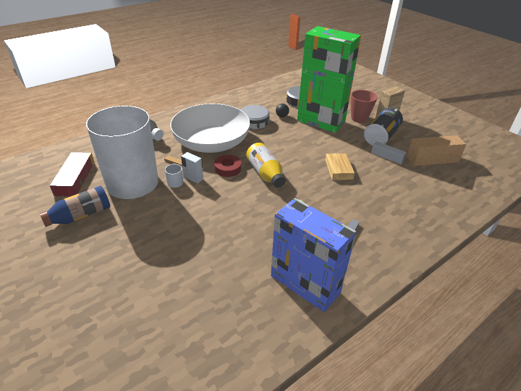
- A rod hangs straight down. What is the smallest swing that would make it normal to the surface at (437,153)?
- 90°
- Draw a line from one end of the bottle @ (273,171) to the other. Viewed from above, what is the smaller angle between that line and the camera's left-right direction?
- 66°
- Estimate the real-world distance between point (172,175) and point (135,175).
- 3.2 inches
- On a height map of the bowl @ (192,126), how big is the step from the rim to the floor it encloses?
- 1.9 inches
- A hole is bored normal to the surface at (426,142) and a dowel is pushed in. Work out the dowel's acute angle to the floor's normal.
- 0°
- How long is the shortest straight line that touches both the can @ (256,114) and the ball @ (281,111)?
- 1.0 inches
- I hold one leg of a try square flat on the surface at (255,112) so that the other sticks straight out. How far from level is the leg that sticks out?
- 90°
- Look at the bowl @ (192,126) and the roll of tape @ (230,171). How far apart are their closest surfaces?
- 0.6 inches
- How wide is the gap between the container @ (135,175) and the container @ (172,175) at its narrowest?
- 0.8 inches
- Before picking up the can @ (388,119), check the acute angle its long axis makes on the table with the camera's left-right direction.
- 56°
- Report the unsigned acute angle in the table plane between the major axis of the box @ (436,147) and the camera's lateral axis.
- 9°
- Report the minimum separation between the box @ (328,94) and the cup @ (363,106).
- 0.5 inches
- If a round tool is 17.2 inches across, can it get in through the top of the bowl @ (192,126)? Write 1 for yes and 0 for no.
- 0
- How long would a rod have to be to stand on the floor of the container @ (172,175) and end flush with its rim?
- 1.3 inches
